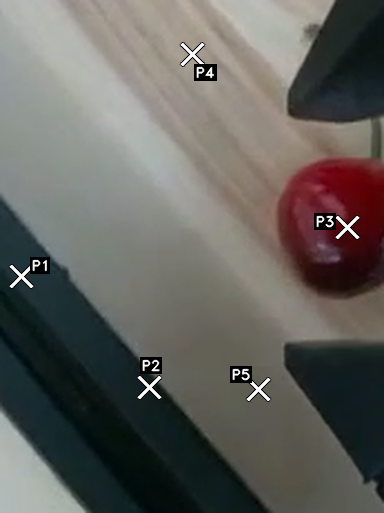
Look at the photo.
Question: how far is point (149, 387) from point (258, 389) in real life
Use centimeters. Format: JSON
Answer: {"estimate_cm": 2.1}

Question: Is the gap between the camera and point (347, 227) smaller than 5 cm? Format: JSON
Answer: {"estimate": false}

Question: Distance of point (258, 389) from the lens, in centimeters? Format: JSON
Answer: {"estimate_cm": 12.6}

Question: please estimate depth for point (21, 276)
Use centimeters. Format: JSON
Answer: {"estimate_cm": 11.1}

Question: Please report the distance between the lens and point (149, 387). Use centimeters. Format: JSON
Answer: {"estimate_cm": 11.6}

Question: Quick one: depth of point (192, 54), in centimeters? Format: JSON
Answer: {"estimate_cm": 13.6}

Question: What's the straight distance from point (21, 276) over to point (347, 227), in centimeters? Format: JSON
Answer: {"estimate_cm": 5.3}

